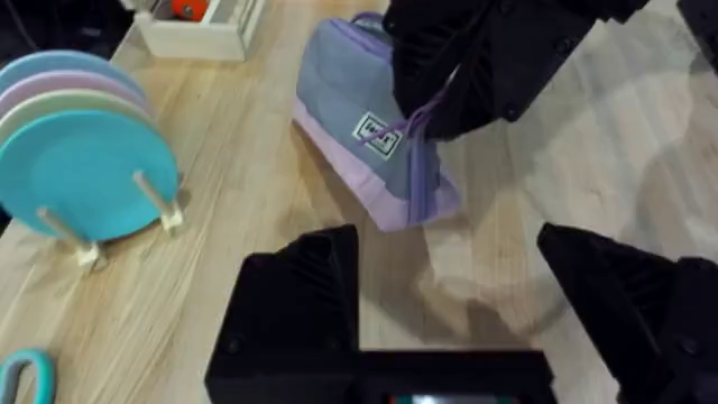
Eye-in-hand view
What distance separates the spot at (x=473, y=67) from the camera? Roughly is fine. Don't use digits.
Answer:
two hundred five millimetres
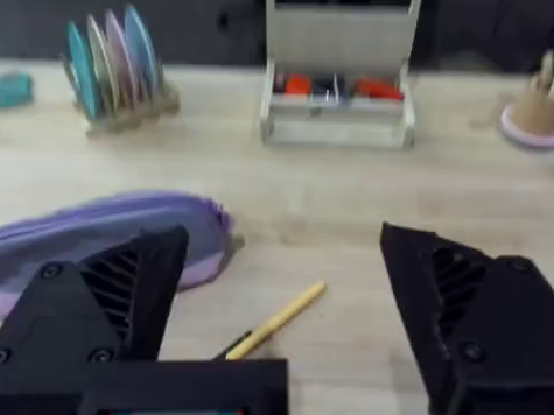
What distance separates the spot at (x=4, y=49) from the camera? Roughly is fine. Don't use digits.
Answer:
two thousand two hundred seventy-one millimetres
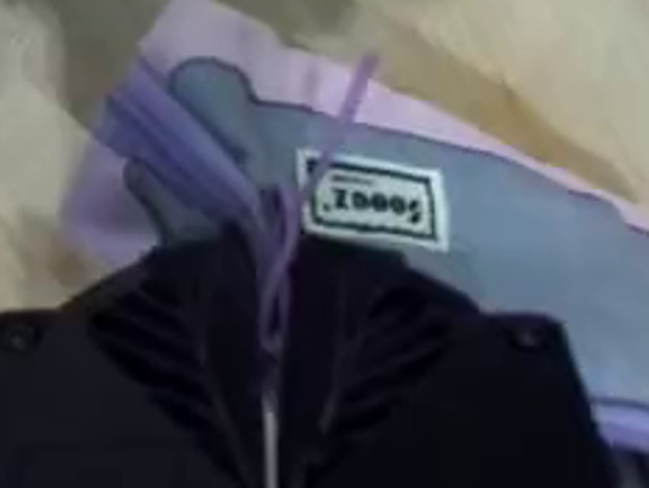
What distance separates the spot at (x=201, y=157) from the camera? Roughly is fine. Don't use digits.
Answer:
one hundred ninety-nine millimetres
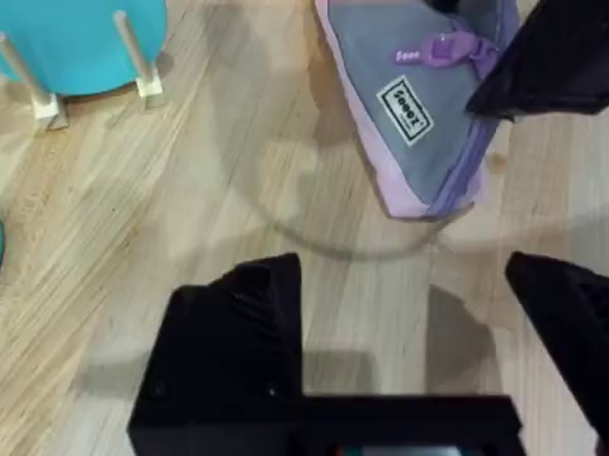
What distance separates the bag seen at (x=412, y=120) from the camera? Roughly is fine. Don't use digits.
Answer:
two hundred eighty-three millimetres
